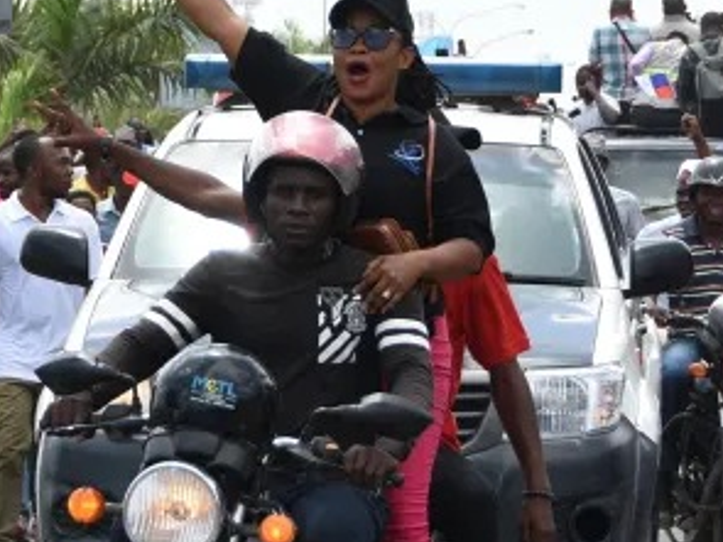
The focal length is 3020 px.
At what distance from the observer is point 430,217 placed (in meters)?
7.18

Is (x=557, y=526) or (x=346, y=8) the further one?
(x=557, y=526)

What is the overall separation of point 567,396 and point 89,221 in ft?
14.7

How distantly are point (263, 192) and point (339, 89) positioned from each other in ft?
2.69

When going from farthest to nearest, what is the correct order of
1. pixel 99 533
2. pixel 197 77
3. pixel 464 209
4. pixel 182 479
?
pixel 197 77 → pixel 99 533 → pixel 464 209 → pixel 182 479

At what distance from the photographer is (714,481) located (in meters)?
12.7

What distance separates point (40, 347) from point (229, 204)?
15.1ft

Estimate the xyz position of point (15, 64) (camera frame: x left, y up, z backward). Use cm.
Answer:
(441, 262, -3839)

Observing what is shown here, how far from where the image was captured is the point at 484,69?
11.6 metres

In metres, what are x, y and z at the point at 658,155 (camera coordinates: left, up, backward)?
(-2.05, 0.80, -20.93)

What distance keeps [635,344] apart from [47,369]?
3978 mm

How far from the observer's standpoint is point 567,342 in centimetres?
966

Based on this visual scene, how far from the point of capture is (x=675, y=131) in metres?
21.6

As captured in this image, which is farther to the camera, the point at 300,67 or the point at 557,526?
the point at 557,526

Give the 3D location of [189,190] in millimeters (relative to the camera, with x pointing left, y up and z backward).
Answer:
(457, 215, -8041)

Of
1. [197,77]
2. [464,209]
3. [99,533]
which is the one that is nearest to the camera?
[464,209]

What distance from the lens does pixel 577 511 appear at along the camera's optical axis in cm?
928

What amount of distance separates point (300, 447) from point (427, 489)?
2.53ft

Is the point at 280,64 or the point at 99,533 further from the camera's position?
the point at 99,533

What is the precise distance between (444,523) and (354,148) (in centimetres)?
105

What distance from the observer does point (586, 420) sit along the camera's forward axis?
938 cm

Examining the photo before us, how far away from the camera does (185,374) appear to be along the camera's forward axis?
616cm

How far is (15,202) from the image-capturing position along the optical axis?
12703mm
